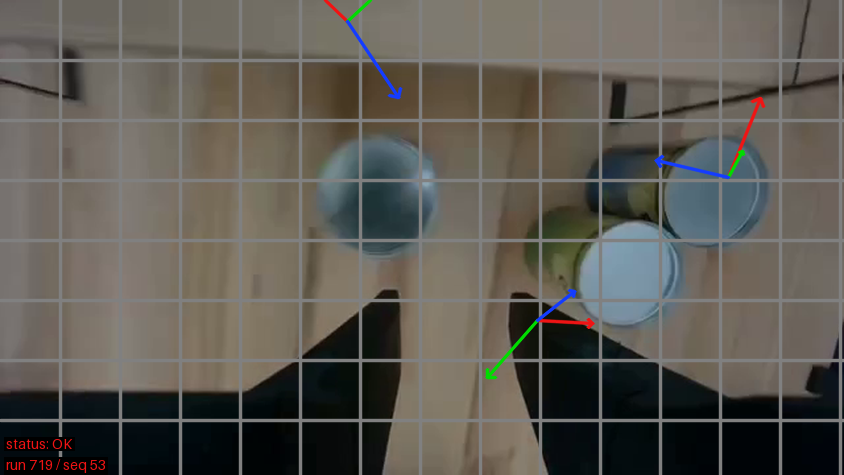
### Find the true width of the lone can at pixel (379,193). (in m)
0.066

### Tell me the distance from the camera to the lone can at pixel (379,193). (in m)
0.236

